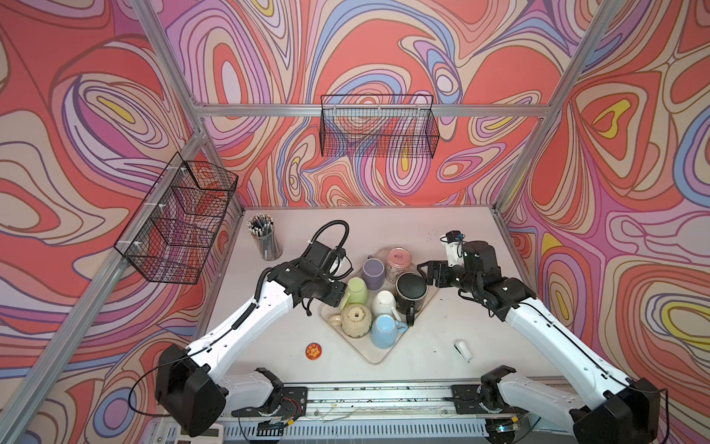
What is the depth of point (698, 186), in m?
0.530
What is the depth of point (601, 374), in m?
0.417
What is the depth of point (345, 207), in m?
1.269
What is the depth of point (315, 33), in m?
0.773
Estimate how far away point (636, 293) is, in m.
0.648
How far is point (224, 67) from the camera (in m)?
0.827
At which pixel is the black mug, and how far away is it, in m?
(410, 296), 0.826 m
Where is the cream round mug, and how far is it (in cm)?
(355, 320), 80.5 cm
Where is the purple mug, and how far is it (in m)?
(373, 269), 0.929 m
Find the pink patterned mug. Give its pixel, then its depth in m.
(398, 259), 0.919 m
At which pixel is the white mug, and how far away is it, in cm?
(384, 302), 82.2 cm
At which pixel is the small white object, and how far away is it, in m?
(460, 345), 0.819 m
